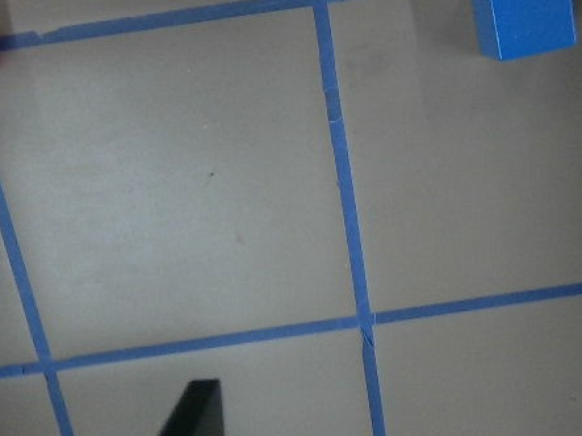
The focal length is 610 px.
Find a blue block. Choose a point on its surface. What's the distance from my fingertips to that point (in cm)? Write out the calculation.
Where the fingertips would meet: pixel (403, 389), depth ~ 16.0 cm
Blue block: pixel (523, 8), depth ~ 36.9 cm
Ahead = object depth - fingertip depth = 36.9 - 16.0 = 20.9 cm
Right of the fingertips ~ 8.8 cm
Down from the fingertips ~ -15.5 cm
Straight-line distance = sqrt(ahead**2 + right**2 + down**2) = sqrt(20.9**2 + 8.8**2 + (-15.5)**2) = 27.5 cm
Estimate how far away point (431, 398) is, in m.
0.490
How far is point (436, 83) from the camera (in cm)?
42.8
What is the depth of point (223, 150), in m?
0.434
